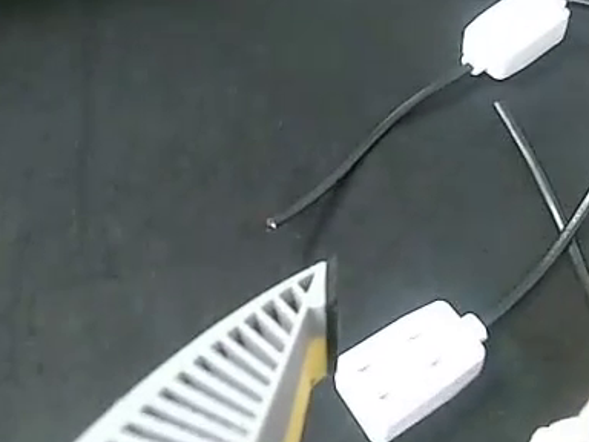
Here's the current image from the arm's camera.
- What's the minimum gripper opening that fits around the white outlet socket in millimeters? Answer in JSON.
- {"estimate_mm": 32}
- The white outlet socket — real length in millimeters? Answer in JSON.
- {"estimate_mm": 57}
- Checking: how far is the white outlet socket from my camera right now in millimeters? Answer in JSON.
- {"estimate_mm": 232}
